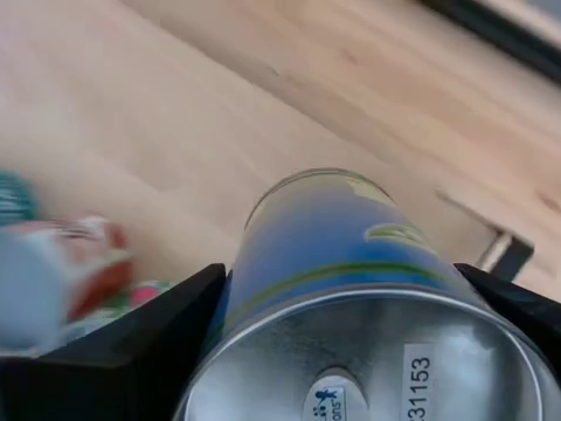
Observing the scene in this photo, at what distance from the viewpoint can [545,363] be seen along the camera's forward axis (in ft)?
0.215

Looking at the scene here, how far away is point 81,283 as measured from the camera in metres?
0.192

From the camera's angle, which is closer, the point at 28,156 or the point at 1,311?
the point at 1,311

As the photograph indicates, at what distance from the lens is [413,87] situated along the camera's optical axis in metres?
0.320

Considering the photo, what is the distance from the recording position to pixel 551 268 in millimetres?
312

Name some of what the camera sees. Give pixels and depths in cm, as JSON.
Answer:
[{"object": "can", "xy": [345, 291], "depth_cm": 5.7}]

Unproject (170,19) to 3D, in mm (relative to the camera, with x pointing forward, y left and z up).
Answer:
(357, 101, 176)

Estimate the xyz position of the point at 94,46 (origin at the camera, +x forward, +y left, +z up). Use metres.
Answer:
(0.222, 0.105, 0.093)

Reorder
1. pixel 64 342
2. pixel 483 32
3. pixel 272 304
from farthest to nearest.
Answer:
pixel 483 32 > pixel 64 342 > pixel 272 304

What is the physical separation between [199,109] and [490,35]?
0.242m

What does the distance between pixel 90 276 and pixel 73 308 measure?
17mm

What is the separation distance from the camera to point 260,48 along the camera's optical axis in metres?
0.344

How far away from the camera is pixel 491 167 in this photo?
1.030ft

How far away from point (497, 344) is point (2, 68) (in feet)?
0.944

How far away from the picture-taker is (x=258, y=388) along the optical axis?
67 mm

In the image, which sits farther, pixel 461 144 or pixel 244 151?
pixel 461 144

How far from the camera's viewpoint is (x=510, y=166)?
311mm

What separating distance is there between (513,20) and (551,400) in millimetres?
318
